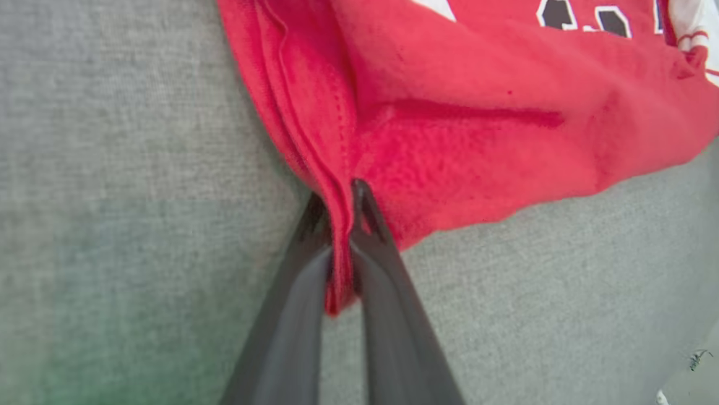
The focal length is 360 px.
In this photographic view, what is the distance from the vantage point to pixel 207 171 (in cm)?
7.5

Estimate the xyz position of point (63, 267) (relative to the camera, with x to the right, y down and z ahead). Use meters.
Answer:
(-0.055, 0.013, 0.062)

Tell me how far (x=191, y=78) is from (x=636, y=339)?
224 millimetres

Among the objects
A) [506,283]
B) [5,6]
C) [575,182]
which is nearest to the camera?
[5,6]

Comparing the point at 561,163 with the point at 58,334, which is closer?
the point at 58,334

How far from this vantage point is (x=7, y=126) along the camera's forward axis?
0.185ft

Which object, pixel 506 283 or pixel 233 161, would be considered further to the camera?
pixel 506 283

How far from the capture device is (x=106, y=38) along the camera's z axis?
6.4 centimetres

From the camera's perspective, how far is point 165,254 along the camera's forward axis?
0.233 feet

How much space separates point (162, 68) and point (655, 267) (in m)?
0.24

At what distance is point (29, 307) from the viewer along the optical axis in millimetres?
59

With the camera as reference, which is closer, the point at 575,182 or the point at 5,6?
the point at 5,6

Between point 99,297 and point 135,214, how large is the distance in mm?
17

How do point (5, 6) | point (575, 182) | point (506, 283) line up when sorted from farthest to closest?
point (575, 182), point (506, 283), point (5, 6)

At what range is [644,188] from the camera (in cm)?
18.7

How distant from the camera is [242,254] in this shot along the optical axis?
0.261ft

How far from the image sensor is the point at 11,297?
58mm

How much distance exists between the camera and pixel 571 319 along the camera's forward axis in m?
0.15

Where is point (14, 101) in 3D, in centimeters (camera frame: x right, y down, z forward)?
(-6.4, -1.8, 5.7)

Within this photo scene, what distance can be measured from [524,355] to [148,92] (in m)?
0.15

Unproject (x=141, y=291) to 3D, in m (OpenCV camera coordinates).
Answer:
(-0.044, 0.018, 0.069)

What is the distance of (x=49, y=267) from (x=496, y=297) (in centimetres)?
12.6
